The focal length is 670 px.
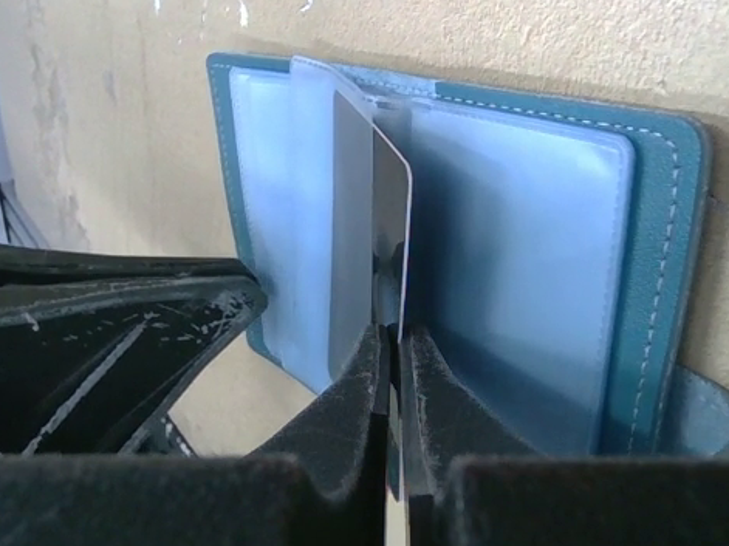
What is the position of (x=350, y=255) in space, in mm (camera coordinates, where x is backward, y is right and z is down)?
(-167, -3, -4)

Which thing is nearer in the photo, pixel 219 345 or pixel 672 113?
pixel 672 113

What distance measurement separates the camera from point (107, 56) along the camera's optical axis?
12.62 inches

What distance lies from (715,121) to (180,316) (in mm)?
150

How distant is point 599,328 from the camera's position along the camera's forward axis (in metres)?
0.11

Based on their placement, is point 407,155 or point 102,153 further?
point 102,153

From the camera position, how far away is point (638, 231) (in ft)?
0.34

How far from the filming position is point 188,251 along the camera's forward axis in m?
0.29

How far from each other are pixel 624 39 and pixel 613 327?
0.154ft

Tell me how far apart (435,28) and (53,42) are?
334mm

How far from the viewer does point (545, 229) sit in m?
0.12

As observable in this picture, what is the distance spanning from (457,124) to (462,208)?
0.65 inches

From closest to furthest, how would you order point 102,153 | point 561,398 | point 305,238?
point 561,398
point 305,238
point 102,153

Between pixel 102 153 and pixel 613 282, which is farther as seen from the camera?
pixel 102 153

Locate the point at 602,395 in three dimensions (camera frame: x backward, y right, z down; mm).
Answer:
(-116, 42, 22)

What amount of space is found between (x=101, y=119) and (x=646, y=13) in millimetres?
316

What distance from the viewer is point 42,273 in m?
0.20

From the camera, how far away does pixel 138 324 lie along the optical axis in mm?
192

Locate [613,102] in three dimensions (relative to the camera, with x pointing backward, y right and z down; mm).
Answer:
(-108, 41, -28)

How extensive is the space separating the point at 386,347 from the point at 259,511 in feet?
0.31

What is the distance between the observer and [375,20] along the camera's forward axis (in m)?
0.15

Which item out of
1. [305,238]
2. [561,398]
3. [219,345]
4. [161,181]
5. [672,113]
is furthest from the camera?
[161,181]

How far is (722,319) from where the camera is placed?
101 millimetres
